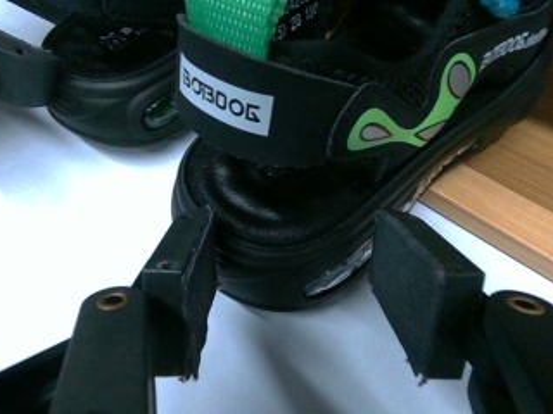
Query: What's the camera depth reading for the spot at x=496, y=202 in millimeters? Answer in a sentence.
Result: From the viewpoint of this photo, the spot at x=496, y=202 is 143 millimeters away.
Query: Find the depth of the spot at x=23, y=52. Measure in millimeters. Answer in a sentence.
Result: The spot at x=23, y=52 has a depth from the camera of 125 millimeters.
Query: So how far away from us is the spot at x=358, y=302 in this picture in millimeters? Answer in a sentence.
Result: From where the picture was taken, the spot at x=358, y=302 is about 130 millimeters away.
Query: How far away does the spot at x=199, y=332 sit from the point where this was shot in millimeters? Answer in a sentence.
Result: The z-distance from the camera to the spot at x=199, y=332 is 77 millimeters.
Query: Are the camera and the spot at x=173, y=66 separated by more than 300 millimeters? Reply YES or NO.
Result: NO
Query: Does the camera see the spot at x=545, y=23 from a shorter distance than the spot at x=265, y=71? Reply YES or NO.
Result: NO
